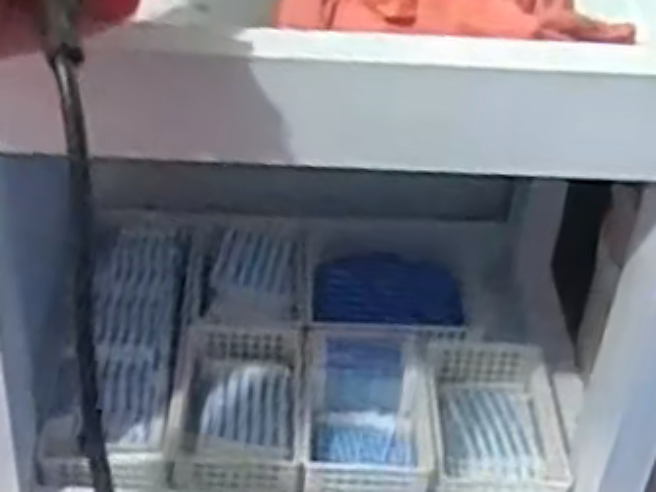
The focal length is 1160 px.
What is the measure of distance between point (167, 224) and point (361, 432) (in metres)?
0.23

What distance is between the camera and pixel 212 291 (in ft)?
2.55

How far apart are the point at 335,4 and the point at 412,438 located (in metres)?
0.28

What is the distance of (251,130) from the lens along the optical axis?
48.3cm

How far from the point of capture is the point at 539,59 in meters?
0.48

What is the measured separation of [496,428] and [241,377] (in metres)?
0.16

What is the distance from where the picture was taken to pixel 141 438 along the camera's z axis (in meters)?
0.66

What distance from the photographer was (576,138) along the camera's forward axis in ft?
1.63

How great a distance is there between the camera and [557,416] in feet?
2.33

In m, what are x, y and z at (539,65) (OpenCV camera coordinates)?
(0.085, -0.073, 0.479)

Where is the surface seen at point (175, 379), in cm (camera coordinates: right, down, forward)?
(-9.3, 8.1, 69.6)

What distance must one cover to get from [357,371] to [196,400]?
0.335 ft

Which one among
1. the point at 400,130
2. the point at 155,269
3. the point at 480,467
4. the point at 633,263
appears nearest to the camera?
the point at 400,130

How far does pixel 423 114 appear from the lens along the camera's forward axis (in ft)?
1.63

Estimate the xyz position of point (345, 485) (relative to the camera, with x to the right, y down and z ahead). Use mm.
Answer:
(10, 140, 671)

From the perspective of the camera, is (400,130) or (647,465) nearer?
(400,130)

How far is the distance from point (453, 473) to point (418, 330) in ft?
0.34

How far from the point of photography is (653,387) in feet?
1.88

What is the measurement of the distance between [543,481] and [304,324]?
18.3cm

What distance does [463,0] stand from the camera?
0.49 meters

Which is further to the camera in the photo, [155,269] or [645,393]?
[155,269]

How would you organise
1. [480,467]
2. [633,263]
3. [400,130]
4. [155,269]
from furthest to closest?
1. [155,269]
2. [480,467]
3. [633,263]
4. [400,130]
